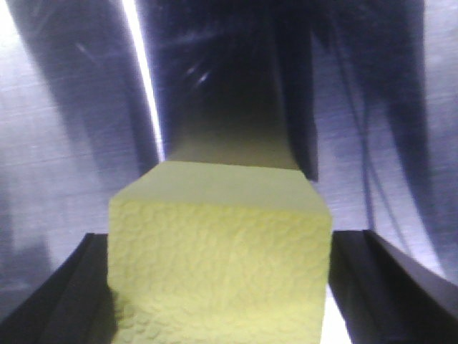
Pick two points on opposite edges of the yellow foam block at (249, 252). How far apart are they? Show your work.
Actual span ≈ 5.6 cm
Endpoints: (108, 252), (328, 252)
Span in the image = 328 - 108 = 220 px
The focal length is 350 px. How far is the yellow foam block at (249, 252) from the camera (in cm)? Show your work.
Depth = focal length * actual span / span in the image = 350 * 5.6 / 220 = 8.9 cm
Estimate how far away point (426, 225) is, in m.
0.150
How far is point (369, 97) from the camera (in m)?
0.134
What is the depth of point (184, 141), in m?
0.143
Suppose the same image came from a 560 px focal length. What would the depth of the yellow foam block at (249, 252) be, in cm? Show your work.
Depth = focal length * actual span / span in the image = 560 * 5.6 / 220 = 14.3 cm
